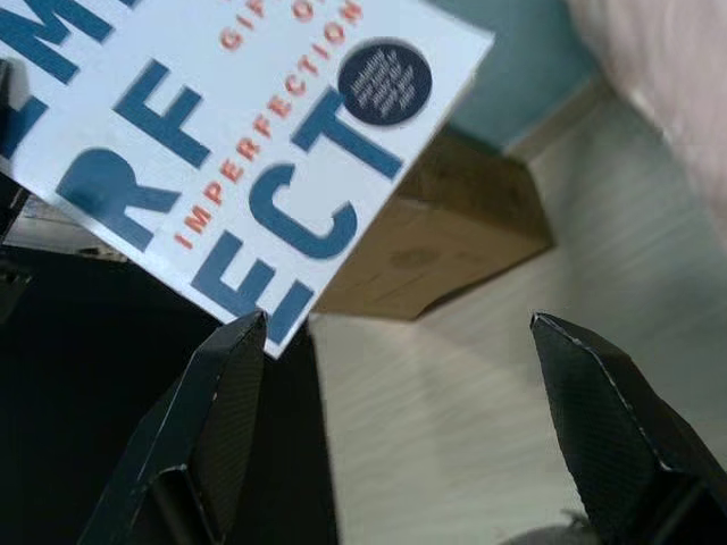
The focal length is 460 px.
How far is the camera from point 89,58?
17.1cm

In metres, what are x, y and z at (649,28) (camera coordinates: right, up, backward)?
(0.184, 0.152, -0.299)

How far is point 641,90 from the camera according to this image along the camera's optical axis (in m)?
0.329

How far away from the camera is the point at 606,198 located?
2.725 ft

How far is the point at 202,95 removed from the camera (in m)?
0.171

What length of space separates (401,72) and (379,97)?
0.013m

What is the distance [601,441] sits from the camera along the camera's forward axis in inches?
3.14

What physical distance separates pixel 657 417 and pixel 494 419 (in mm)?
902

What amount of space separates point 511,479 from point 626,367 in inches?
34.77

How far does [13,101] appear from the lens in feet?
0.555

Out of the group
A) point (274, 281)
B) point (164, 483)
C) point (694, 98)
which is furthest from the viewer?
point (694, 98)

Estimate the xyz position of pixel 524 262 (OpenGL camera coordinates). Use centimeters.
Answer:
(30.8, 0.0, -89.7)

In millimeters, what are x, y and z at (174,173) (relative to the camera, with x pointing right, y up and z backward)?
(-71, 33, -168)

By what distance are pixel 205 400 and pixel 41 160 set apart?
0.476ft

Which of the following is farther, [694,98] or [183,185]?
[694,98]

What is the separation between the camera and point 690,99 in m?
0.279

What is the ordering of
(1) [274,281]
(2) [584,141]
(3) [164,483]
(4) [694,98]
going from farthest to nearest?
(2) [584,141] > (4) [694,98] > (1) [274,281] > (3) [164,483]

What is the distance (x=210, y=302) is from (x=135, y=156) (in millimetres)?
61

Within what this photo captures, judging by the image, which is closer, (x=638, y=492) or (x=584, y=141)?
(x=638, y=492)

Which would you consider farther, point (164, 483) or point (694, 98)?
point (694, 98)

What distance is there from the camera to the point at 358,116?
0.170m

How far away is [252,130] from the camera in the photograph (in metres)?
0.169
